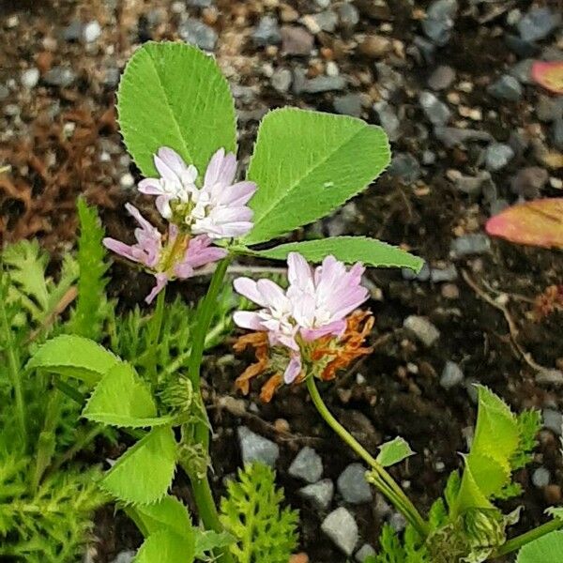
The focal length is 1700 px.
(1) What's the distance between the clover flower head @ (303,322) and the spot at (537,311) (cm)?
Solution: 7.0 centimeters
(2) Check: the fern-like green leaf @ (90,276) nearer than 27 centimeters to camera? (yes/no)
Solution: yes
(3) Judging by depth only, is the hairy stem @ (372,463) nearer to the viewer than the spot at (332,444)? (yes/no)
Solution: yes
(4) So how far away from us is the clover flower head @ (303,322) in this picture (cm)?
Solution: 17.1 centimeters
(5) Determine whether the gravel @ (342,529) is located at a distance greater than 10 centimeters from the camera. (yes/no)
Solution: yes
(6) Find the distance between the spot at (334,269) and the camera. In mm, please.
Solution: 173 millimeters
